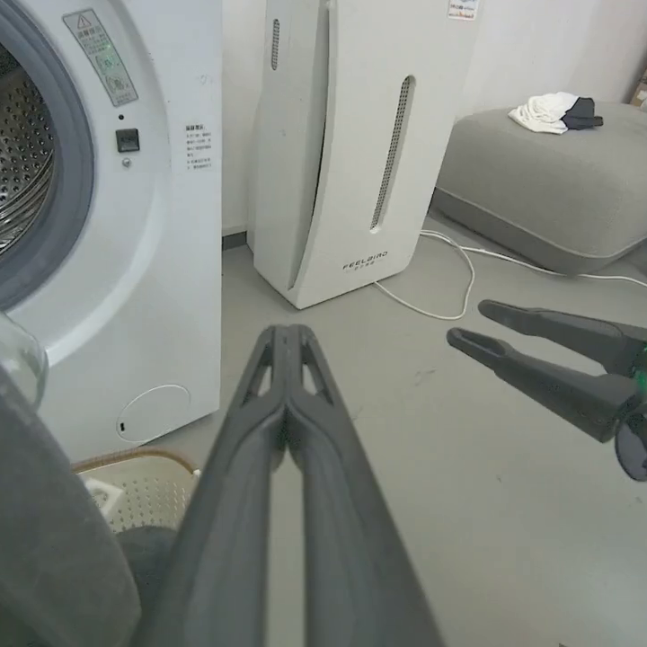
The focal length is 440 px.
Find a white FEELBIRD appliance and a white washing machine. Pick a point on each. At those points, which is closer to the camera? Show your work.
White FEELBIRD appliance: at (366, 61), depth: about 70.0 cm
White washing machine: at (66, 243), depth: about 45.8 cm
Depths: 45.8 < 70.0
Closer to the camera: white washing machine
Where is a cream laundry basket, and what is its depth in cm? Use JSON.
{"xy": [150, 473], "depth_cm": 53.9}
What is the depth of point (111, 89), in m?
0.398
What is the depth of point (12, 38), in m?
0.338
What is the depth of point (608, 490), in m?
0.713
